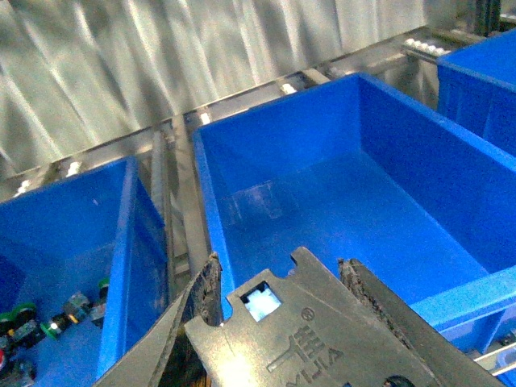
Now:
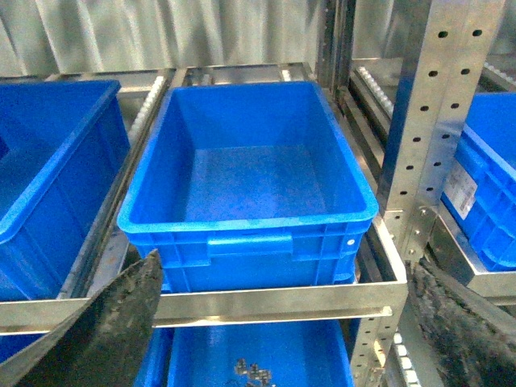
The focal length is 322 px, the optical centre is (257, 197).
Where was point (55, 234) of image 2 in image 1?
hidden
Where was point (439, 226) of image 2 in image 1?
out of view
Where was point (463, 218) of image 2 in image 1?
out of view
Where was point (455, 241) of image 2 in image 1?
out of view
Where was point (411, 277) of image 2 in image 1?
on the gripper
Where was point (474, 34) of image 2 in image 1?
out of view
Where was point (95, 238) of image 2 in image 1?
hidden
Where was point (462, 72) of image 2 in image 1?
out of view
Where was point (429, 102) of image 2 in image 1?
out of view
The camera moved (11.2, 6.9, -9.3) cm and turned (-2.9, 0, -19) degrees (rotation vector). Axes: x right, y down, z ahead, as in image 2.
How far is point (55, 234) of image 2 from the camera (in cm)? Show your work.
Same point in image 1: hidden, so can't triangulate
Estimated depth ≈ 46.3 cm
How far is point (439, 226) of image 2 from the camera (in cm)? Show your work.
Same point in image 1: out of view, so can't triangulate
Estimated depth ≈ 54.9 cm
